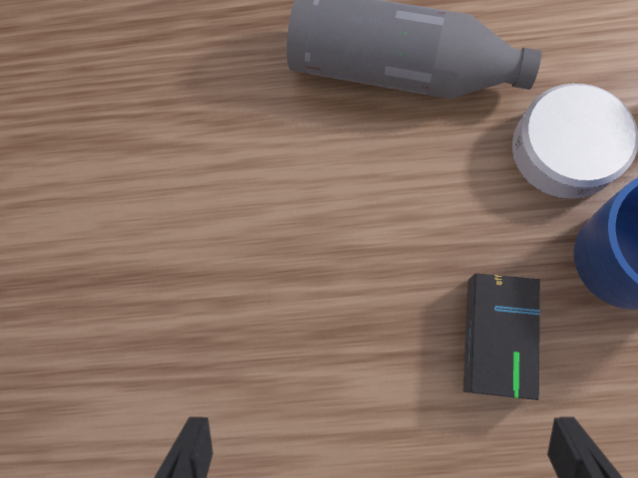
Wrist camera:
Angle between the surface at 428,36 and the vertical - 76°
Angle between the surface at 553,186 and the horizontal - 90°
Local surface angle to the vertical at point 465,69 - 37°
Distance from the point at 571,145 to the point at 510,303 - 5.0 inches
